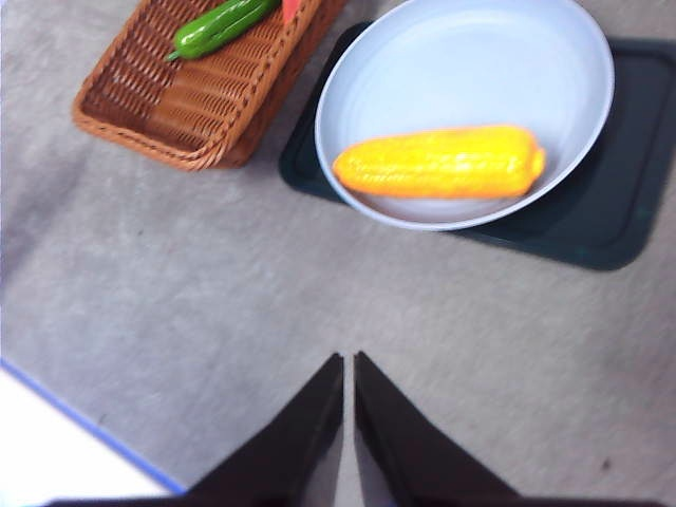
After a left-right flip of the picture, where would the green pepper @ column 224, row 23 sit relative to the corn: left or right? right
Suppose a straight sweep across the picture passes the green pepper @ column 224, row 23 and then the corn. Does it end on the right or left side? right
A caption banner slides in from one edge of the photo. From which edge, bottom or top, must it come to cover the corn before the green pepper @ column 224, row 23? bottom
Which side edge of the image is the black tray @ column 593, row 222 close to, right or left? right
